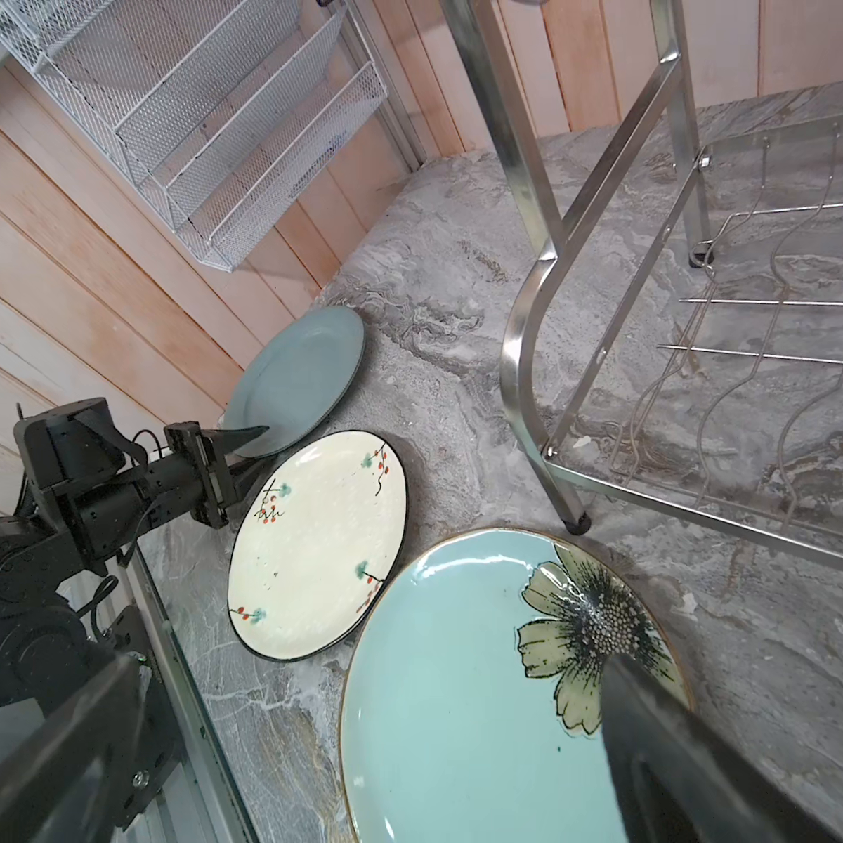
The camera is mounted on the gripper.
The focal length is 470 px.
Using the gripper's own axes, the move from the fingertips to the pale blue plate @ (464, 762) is 2 inches right, 8 inches down and 4 inches forward.
